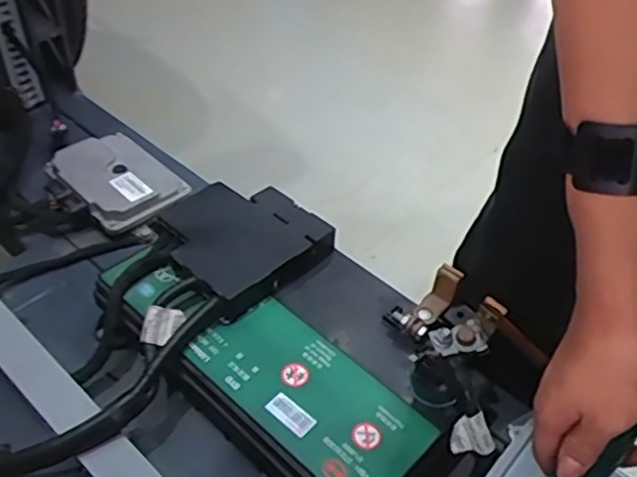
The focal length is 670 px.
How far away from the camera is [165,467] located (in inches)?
23.32

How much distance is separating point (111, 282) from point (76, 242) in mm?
127

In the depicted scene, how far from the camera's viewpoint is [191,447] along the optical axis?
60.6cm

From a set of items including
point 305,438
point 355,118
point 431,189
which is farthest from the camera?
point 355,118

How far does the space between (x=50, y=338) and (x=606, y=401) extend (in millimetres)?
538

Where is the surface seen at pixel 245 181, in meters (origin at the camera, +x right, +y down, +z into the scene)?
(-0.162, -0.126, 1.465)

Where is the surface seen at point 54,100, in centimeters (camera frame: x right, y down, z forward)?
(-37.5, -19.6, 94.4)

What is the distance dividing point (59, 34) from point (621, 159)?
2.703 feet

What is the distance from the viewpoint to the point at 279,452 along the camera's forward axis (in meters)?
0.54

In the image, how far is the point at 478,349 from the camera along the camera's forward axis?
579 mm

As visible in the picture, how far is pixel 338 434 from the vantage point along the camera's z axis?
21.47 inches

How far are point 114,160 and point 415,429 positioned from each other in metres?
0.48

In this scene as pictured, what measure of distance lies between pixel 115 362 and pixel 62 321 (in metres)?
0.10

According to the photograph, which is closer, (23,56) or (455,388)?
(455,388)

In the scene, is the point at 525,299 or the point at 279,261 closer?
the point at 525,299

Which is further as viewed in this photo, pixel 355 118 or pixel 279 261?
pixel 355 118

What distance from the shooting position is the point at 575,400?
37.2 cm

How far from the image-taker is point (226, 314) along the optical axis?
0.62m

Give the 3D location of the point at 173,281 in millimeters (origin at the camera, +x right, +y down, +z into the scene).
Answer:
(-144, 42, 662)

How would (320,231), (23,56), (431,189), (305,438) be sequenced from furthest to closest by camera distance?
(431,189) → (23,56) → (320,231) → (305,438)

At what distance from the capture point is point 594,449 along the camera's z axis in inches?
15.28

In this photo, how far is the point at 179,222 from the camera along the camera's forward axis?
0.67m

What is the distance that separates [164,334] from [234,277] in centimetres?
8.1
